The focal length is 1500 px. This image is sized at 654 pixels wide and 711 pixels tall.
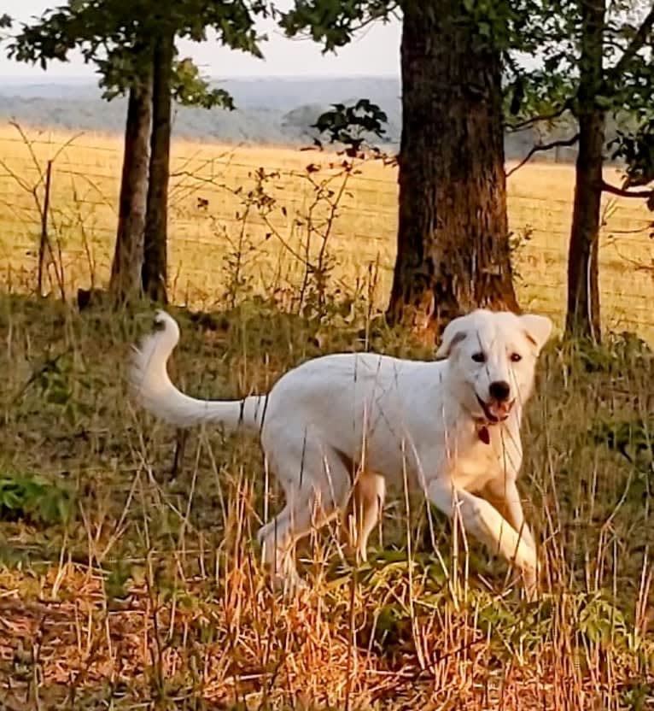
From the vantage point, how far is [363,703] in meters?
3.82

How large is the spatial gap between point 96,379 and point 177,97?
686 centimetres

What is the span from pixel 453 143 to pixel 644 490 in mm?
4213

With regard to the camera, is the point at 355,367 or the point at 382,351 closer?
the point at 355,367

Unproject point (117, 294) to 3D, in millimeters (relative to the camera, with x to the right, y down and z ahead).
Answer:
(-1404, -409, 10070)

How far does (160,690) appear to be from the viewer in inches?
144

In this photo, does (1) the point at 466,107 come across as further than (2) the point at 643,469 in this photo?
Yes

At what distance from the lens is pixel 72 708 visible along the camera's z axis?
3.64 m

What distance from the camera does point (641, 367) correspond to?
951 cm

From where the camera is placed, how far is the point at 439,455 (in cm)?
505

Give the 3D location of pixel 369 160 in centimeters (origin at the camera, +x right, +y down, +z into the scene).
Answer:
(30, -136, 1051)

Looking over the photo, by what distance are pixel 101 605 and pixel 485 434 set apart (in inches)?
56.4

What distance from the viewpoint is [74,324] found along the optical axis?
29.4 feet

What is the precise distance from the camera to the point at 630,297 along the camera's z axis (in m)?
16.4

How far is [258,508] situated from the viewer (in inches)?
229

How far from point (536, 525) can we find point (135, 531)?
57.3 inches

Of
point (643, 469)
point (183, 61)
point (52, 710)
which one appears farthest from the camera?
point (183, 61)

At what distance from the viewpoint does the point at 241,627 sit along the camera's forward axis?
4062 mm

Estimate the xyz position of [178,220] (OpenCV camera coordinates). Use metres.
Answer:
(-1.69, -1.54, 17.09)

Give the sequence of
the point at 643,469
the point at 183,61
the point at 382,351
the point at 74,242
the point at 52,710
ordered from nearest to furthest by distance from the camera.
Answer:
1. the point at 52,710
2. the point at 643,469
3. the point at 382,351
4. the point at 183,61
5. the point at 74,242

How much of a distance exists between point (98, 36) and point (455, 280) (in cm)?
340

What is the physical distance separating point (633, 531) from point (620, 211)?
1940cm

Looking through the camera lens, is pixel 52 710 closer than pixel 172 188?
Yes
